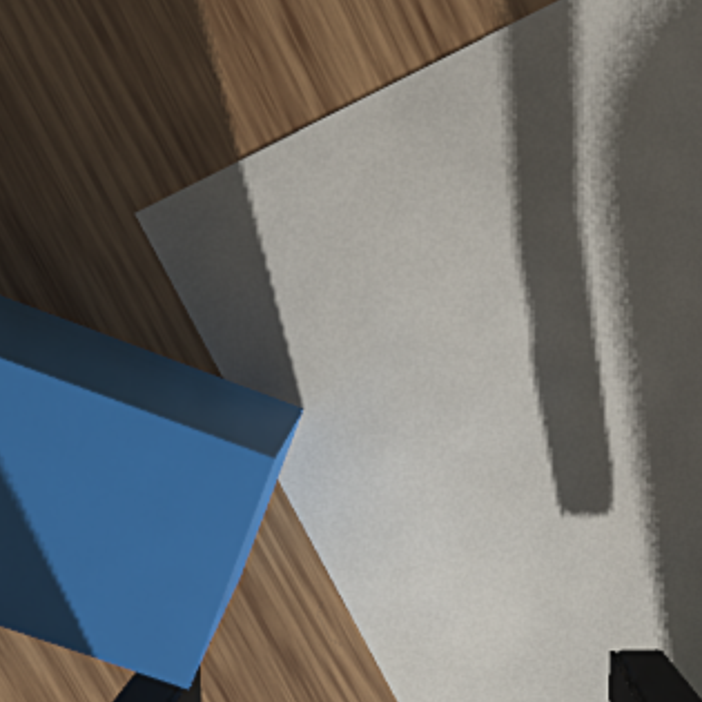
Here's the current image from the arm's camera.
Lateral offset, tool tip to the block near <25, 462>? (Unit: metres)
Something like 0.05 m left.
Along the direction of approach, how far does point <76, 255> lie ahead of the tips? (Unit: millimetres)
Point <76, 255>: 17 mm.
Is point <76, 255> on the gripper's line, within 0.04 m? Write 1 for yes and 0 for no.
0
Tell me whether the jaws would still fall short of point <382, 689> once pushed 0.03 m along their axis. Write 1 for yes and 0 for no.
0
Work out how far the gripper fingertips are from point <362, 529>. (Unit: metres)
Around 0.03 m, I'd say.
